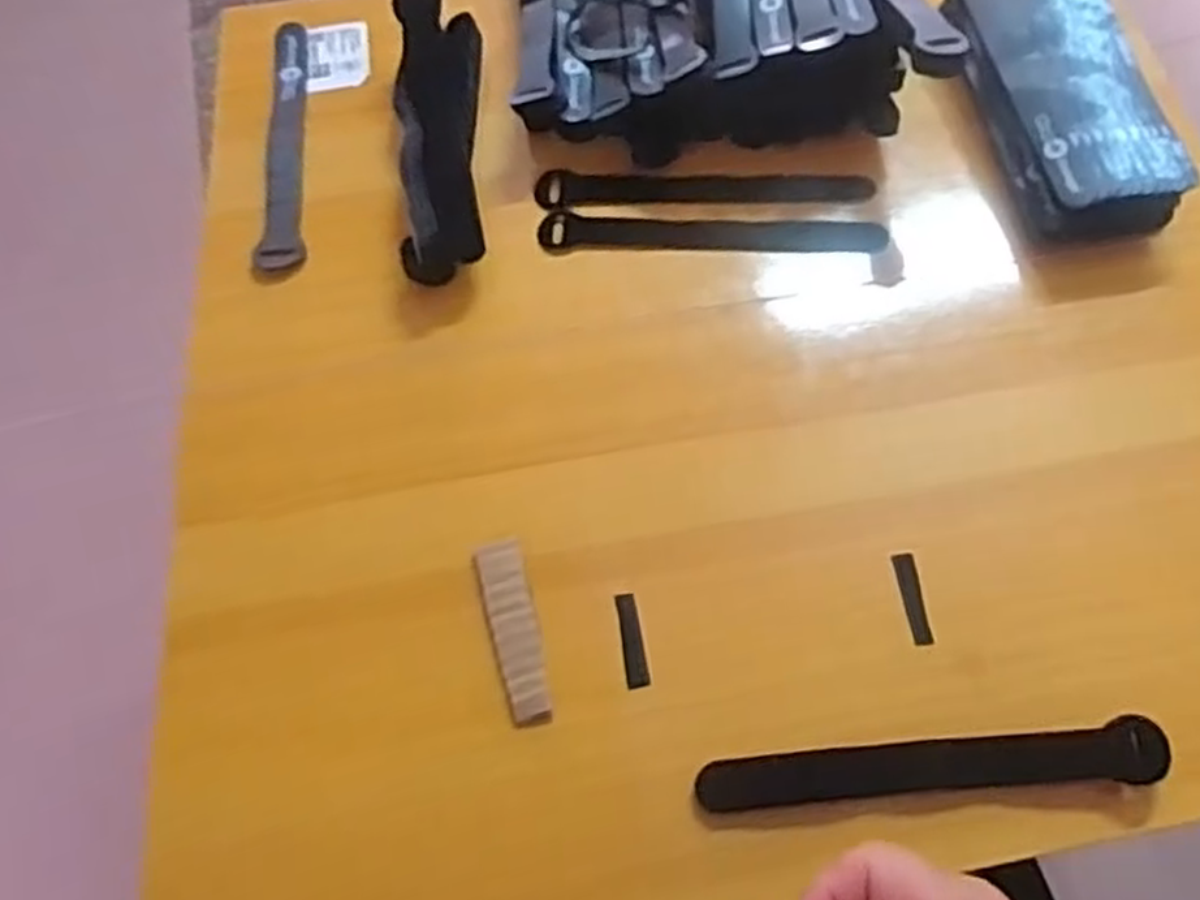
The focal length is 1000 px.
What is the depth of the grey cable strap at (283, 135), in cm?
60.5
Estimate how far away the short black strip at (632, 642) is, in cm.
46.4
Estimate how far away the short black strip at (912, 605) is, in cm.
47.5
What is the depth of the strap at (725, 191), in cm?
58.6
